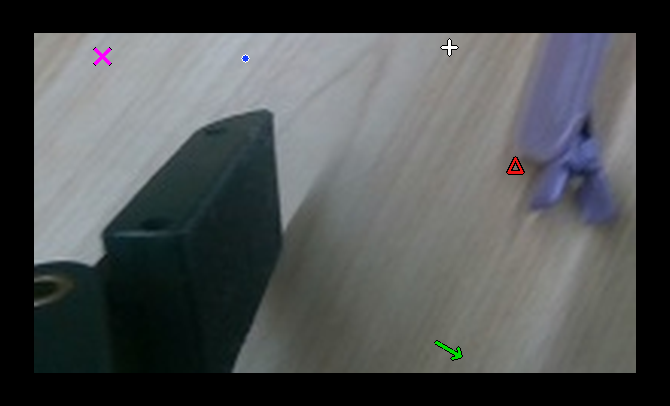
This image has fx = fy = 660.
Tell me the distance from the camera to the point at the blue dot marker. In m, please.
0.123 m
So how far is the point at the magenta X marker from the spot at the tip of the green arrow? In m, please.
0.084 m
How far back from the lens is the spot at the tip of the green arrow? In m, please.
0.101 m
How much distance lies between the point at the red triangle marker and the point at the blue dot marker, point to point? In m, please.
0.053 m
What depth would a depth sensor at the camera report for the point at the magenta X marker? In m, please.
0.127 m
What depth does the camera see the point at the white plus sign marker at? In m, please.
0.118 m
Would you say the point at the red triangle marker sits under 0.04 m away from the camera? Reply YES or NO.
NO
